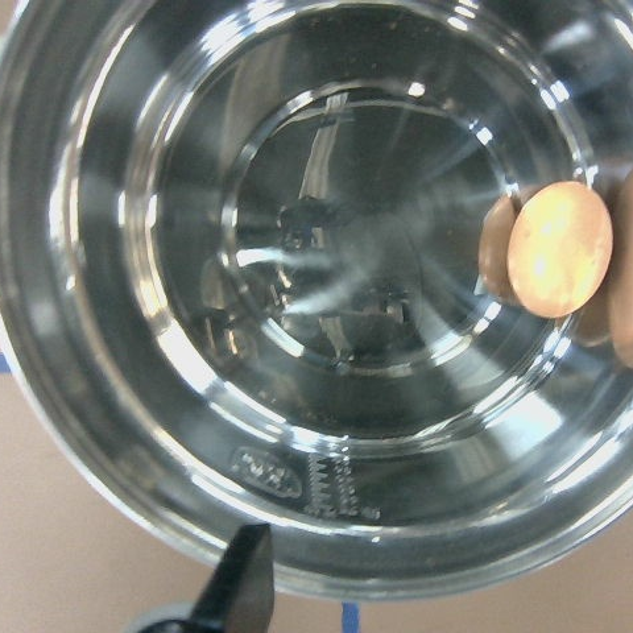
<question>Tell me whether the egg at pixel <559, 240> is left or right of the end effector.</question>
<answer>Pretty sure it's right.</answer>
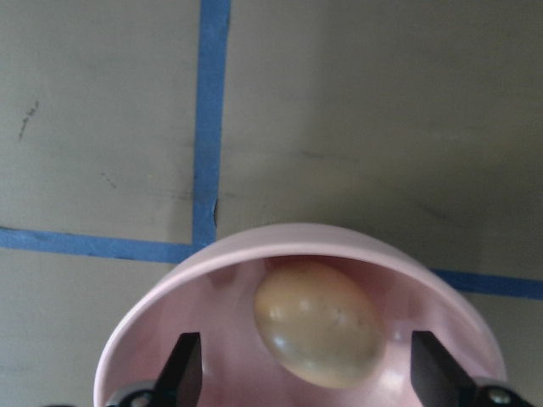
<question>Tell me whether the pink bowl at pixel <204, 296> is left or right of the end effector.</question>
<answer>Pretty sure it's left.</answer>
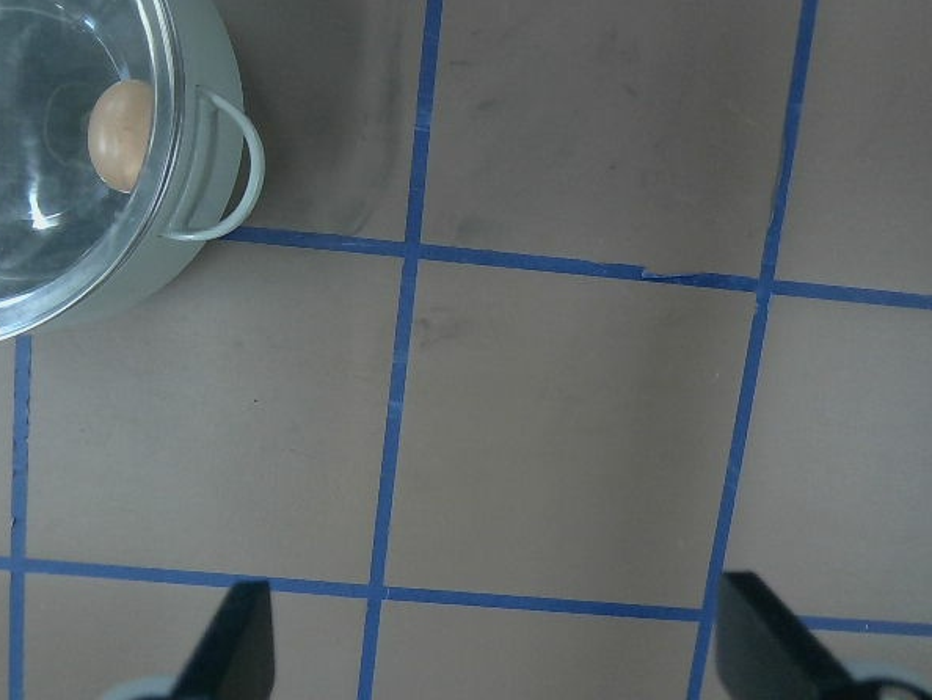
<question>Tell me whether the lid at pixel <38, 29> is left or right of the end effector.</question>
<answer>Pretty sure it's left.</answer>
